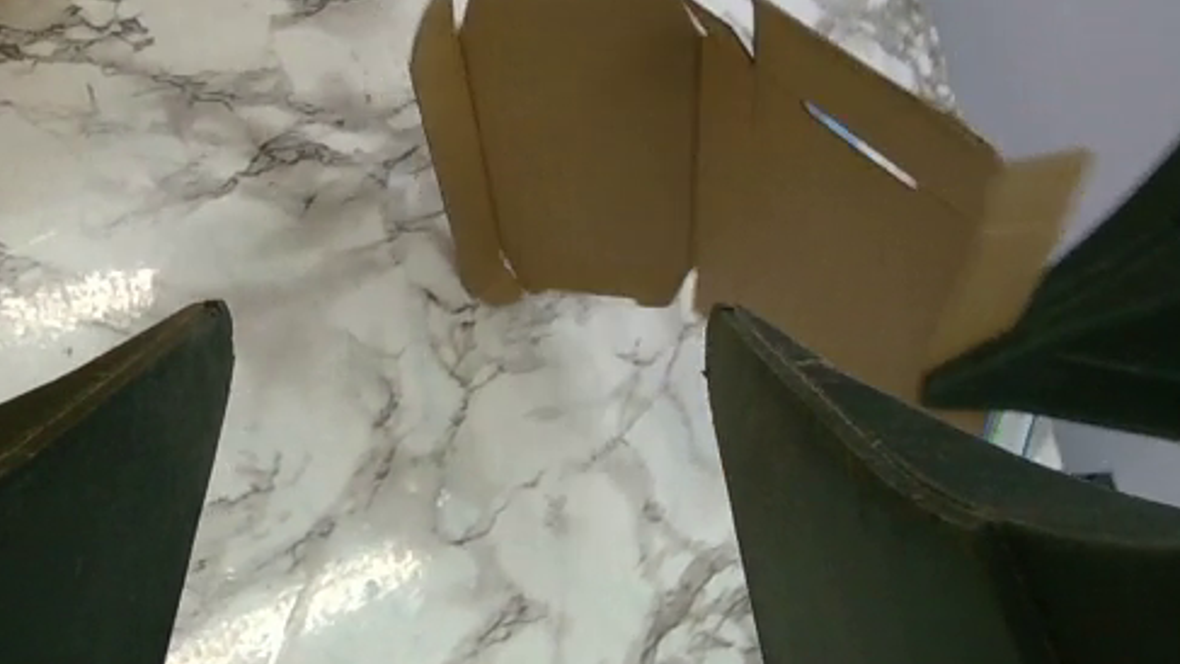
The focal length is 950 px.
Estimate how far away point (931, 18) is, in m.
0.787
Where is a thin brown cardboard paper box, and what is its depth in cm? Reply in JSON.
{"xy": [621, 153], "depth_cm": 32.9}
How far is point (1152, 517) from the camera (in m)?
0.067
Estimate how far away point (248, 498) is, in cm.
31.6
